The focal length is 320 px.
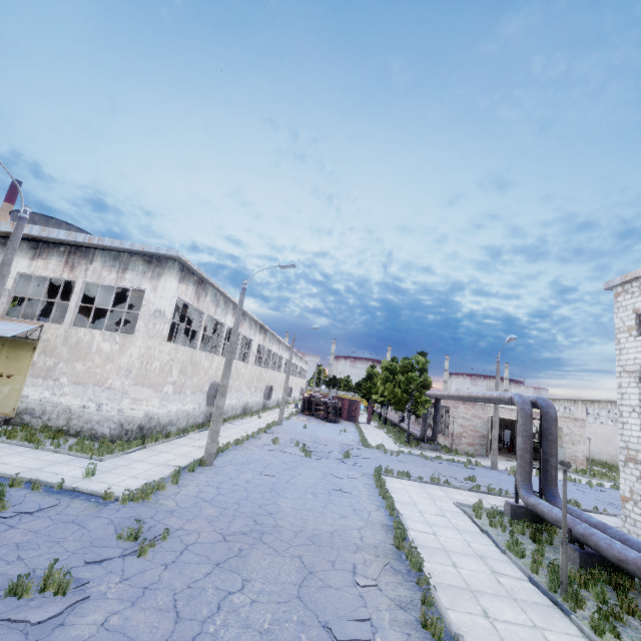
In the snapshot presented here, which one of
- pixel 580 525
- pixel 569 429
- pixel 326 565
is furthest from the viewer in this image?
pixel 569 429

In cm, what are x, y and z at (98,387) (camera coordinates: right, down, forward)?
(-1139, 342, 1645)

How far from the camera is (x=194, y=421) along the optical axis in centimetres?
2261

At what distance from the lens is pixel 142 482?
11508 mm

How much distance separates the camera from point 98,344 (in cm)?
1694

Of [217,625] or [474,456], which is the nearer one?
[217,625]

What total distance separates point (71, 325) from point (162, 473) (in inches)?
410

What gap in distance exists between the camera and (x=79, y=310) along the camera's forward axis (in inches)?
1325

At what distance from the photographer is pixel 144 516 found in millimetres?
9039

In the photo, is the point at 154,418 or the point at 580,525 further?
the point at 154,418

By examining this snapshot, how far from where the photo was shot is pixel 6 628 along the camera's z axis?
489 cm

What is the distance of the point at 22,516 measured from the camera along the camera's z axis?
318 inches

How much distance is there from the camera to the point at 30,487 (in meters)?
9.75

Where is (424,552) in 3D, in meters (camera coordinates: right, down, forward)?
(3.06, 6.84, 9.45)

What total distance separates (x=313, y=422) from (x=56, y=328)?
27.8 m

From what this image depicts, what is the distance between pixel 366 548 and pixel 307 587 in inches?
109

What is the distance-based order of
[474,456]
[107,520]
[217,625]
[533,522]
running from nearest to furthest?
1. [217,625]
2. [107,520]
3. [533,522]
4. [474,456]

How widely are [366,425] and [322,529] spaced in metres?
36.1

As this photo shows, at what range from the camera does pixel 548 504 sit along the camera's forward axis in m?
12.0

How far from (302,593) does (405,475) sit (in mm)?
12346

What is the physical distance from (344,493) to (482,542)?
5322 mm

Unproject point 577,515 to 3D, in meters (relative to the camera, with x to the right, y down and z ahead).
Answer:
(9.27, 7.03, 11.56)

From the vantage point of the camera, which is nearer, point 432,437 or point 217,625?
point 217,625
